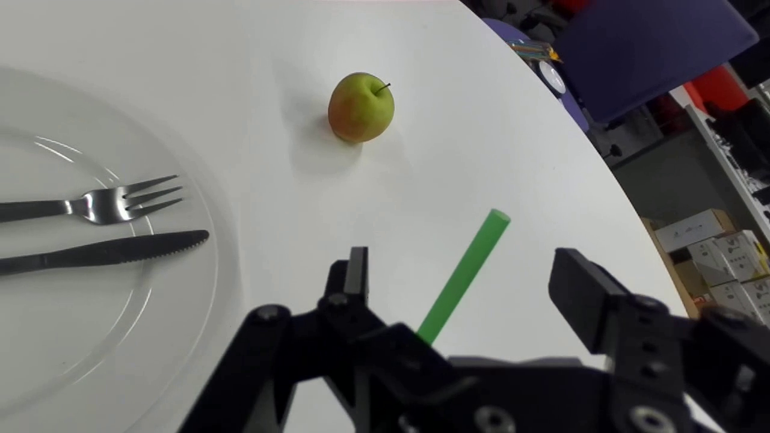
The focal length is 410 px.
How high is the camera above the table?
It's 12.0 inches up.

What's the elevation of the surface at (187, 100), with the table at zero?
It's 0.0 inches up.

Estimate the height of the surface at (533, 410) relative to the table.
It's 9.8 inches up.

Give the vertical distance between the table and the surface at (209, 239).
Its height is 1.0 inches.

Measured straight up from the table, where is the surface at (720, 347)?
It's 10.3 inches up.

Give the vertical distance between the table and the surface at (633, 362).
It's 10.2 inches up.

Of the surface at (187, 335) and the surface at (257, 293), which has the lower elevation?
The surface at (257, 293) is lower.

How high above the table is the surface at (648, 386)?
It's 10.3 inches up.

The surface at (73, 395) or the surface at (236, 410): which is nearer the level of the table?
The surface at (73, 395) is lower.

